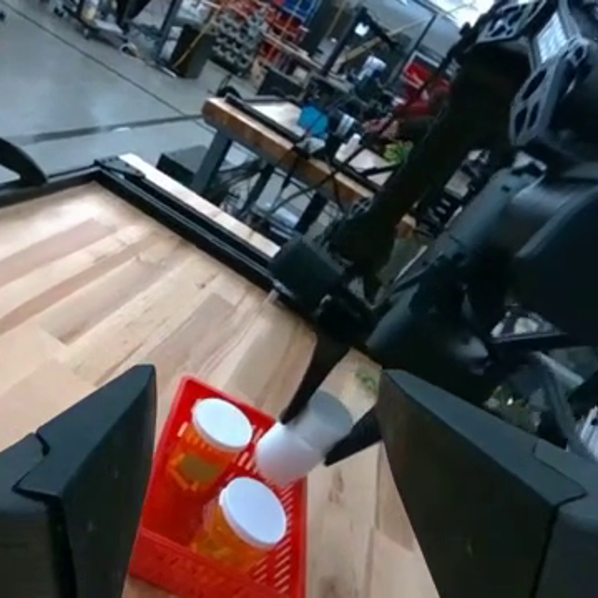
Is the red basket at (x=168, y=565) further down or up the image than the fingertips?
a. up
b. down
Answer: b.
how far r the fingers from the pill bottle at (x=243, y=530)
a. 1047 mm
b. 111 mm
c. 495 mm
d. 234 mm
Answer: d.
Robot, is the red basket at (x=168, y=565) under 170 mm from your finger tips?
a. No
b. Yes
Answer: a.
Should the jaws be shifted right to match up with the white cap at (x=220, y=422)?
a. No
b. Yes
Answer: a.
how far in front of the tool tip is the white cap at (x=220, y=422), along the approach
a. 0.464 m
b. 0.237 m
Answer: b.
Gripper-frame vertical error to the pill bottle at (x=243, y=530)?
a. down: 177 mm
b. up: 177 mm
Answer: a.
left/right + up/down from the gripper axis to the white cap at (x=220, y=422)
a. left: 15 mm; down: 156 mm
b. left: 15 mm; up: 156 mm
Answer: a.
